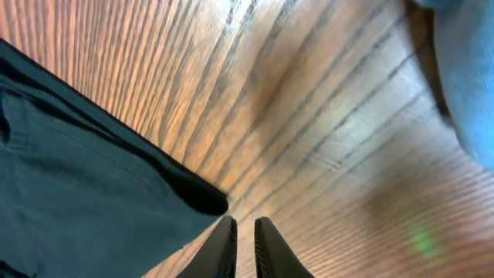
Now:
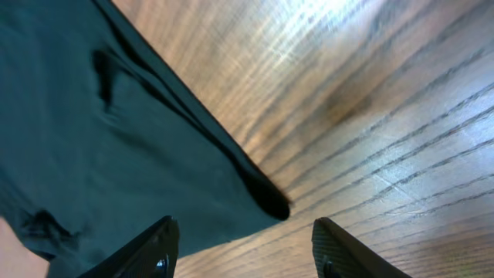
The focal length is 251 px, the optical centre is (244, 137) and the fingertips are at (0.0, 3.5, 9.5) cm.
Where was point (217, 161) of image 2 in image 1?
[140, 169]
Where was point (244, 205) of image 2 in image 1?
[178, 208]
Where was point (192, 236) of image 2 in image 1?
[147, 251]
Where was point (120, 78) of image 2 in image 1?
[6, 100]
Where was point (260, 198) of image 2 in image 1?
[190, 198]
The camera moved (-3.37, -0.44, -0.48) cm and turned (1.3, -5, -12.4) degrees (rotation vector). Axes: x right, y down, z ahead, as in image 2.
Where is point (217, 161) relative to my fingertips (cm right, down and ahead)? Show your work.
In image 1: (140, 169)
Lens distortion: small
Without the rotation = (140, 169) rotated by (-1.3, 5, 12.4) degrees = (160, 154)
Parallax in x = 160 - 217 = -57 px
Pixels from centre = 160 - 244 = -84 px
Depth = (focal length × move right - pixels from centre × move ahead) / parallax = (251 × (-3.37) - (-84) × (-0.48)) / (-57) = (-845.87 - 40.32) / (-57) = -886.19 / (-57) = 15.5 cm
Right of the camera = (x - centre x) × depth / focal length = (217 - 244) × 15.5 / 251 = -1.7 cm
Down from the camera = (y - centre y) × depth / focal length = (161 - 137) × 15.5 / 251 = 1.5 cm
Offset = (right, down, depth) - fingertips = (-1.7, 1.5, 15.5) - (0.0, 3.5, 9.5) = (-1.7, -2.0, 6.0) cm
Between the fingers? no
